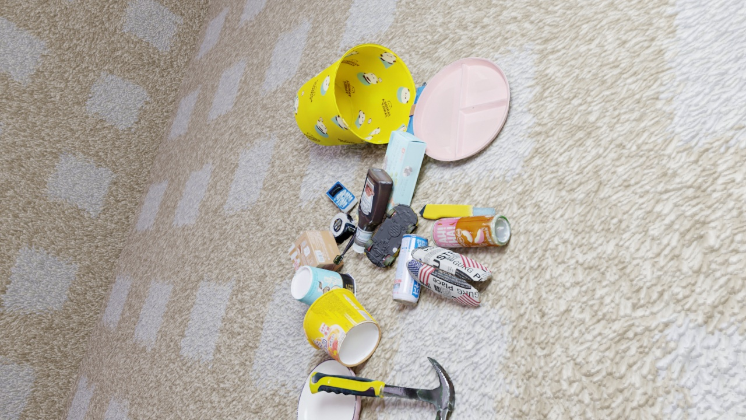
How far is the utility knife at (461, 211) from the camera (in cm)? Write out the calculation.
Edges: (419, 211), (495, 211)
Actual size across the line of sight ≈ 14.9 cm
Size in pixels = 495 − 419 = 76 px
Focal length ≈ 530 px
Distance = focal length × actual size ÷ size in pixels = 530 × 14.9 ÷ 76 = 103.9 cm
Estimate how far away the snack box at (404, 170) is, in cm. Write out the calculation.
Edges: (410, 133), (389, 210)
Actual size across the line of sight ≈ 17.3 cm
Size in pixels = √((410 − 389)² + (210 − 133)²) = 80 px
Distance = focal length × actual size ÷ size in pixels = 530 × 17.3 ÷ 80 = 114.6 cm
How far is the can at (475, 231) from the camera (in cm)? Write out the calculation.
Edges: (432, 234), (510, 229)
Actual size across the line of sight ≈ 14.5 cm
Size in pixels = √((510 − 432)² + (234 − 229)²) = 78 px
Distance = focal length × actual size ÷ size in pixels = 530 × 14.5 ÷ 78 = 98.5 cm
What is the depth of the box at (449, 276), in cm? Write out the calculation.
Edges: (411, 252), (485, 284)
Actual size across the line of sight ≈ 14.8 cm
Size in pixels = √((485 − 411)² + (284 − 252)²) = 81 px
Distance = focal length × actual size ÷ size in pixels = 530 × 14.8 ÷ 81 = 96.8 cm
